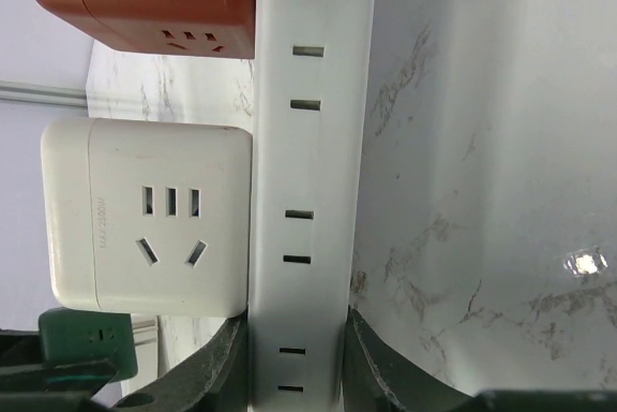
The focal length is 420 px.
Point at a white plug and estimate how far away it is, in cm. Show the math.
Pixel: (148, 197)
Edges: (46, 214), (248, 220)
Size in pixels = √((248 - 46)² + (220 - 214)²) = 202 px
Physical size ≈ 5.6 cm
Depth = focal length · physical size / size in pixels = 420 · 5.6 / 202 = 11.6 cm
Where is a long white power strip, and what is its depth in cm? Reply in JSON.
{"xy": [314, 42], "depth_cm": 10.5}
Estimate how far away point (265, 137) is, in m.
0.11
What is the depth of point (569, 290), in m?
0.11
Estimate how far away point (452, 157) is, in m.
0.14
